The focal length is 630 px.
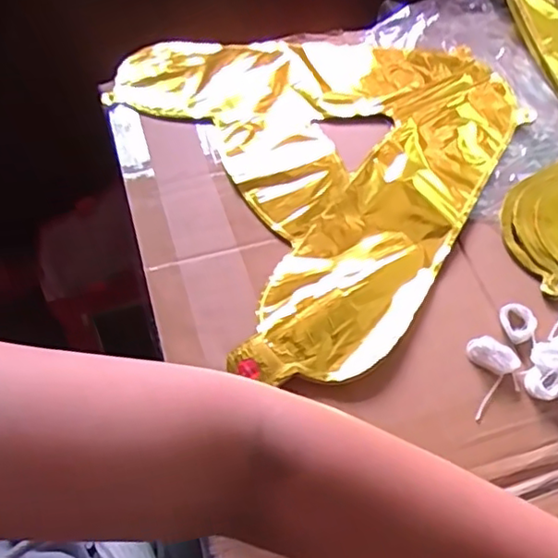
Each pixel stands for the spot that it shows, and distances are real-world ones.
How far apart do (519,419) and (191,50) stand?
19.33 inches

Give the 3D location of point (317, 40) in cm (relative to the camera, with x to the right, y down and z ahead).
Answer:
(4.0, -25.0, 66.5)

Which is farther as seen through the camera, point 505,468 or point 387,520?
point 505,468

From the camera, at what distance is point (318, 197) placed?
53.7cm

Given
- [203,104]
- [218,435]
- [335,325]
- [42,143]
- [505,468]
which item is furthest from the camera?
[42,143]

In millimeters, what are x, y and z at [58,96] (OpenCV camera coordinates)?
(-283, -234, 810)

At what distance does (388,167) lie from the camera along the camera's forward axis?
0.561 m

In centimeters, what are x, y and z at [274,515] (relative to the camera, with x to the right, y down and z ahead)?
(-0.2, 10.7, 28.3)

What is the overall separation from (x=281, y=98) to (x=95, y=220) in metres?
0.593

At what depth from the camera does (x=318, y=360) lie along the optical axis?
0.453 metres

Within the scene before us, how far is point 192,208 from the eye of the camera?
1.807 feet

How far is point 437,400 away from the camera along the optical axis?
447 mm

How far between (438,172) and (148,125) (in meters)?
0.275

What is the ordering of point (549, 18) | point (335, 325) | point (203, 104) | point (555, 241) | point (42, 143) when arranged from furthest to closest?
point (42, 143)
point (549, 18)
point (203, 104)
point (555, 241)
point (335, 325)

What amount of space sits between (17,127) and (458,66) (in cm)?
57.7

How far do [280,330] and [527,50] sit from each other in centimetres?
42.8

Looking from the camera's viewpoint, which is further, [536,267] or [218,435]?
[536,267]

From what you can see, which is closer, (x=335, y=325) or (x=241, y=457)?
(x=241, y=457)

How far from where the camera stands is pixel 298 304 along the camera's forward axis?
0.482 metres

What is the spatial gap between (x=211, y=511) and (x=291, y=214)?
11.93 inches

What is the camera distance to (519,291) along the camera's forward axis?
50.4cm

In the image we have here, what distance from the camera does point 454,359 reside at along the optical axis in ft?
1.523

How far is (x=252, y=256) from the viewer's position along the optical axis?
51.6cm
